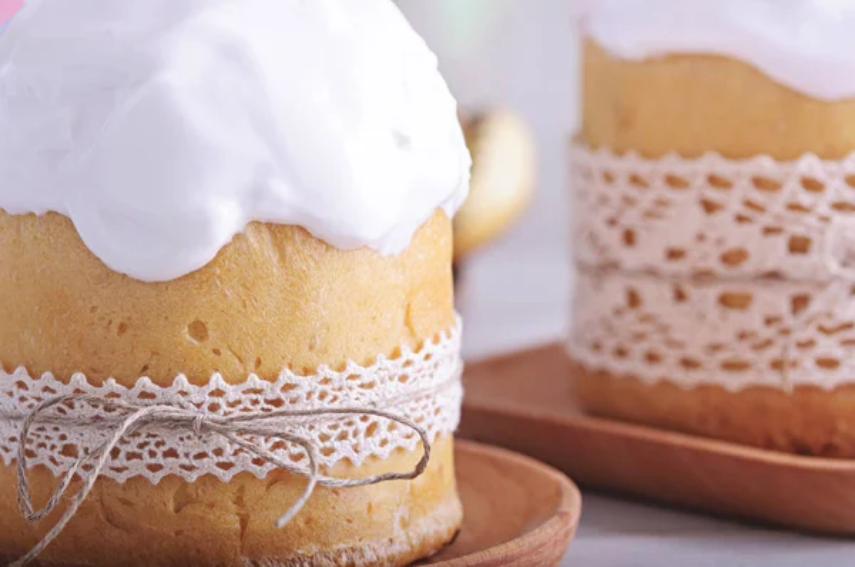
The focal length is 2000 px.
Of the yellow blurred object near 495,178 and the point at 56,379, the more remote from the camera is the yellow blurred object near 495,178.
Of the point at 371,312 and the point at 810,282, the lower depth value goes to the point at 371,312.
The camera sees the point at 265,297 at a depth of thirty-one centimetres.
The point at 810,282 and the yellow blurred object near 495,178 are sixteen centimetres apart.
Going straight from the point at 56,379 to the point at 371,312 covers five centimetres.
